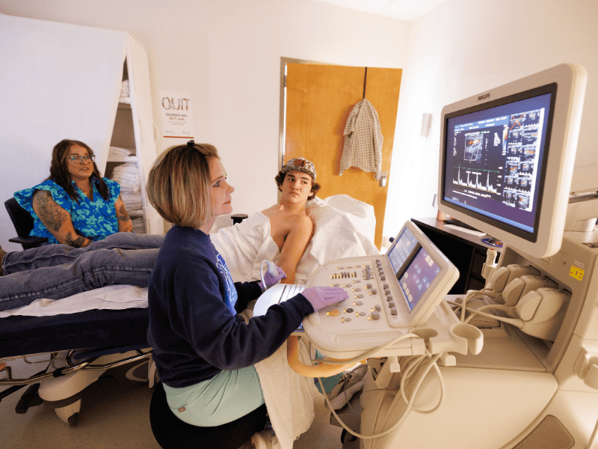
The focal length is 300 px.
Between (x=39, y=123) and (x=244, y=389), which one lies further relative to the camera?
(x=39, y=123)

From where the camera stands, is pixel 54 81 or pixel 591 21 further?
pixel 54 81

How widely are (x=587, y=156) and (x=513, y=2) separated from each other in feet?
4.09

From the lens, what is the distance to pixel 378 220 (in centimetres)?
333

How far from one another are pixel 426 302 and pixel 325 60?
3.21 metres

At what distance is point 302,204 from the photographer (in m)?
1.97

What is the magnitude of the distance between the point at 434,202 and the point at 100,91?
290 centimetres

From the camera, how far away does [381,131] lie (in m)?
3.10

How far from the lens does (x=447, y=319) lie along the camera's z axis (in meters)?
0.67

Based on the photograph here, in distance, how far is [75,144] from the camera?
6.69ft

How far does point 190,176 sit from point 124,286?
2.73 feet

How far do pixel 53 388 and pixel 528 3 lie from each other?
3.48 m

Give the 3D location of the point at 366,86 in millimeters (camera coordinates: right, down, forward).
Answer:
(684, -1394, 3010)

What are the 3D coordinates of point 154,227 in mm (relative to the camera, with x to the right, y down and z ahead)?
(-1337, 24, 2752)

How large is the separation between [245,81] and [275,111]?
1.37 feet

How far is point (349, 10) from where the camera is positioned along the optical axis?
10.2 feet

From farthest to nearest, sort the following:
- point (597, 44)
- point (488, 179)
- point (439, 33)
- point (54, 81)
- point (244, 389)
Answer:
point (439, 33) → point (54, 81) → point (597, 44) → point (244, 389) → point (488, 179)

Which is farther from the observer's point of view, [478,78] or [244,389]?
[478,78]

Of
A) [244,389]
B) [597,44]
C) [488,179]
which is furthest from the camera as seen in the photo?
[597,44]

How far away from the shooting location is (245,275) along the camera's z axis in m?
1.76

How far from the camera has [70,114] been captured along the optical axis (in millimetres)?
2266

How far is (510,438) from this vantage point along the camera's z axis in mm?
698

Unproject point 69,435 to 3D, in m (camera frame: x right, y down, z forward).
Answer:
(-1.04, 0.96, 1.35)
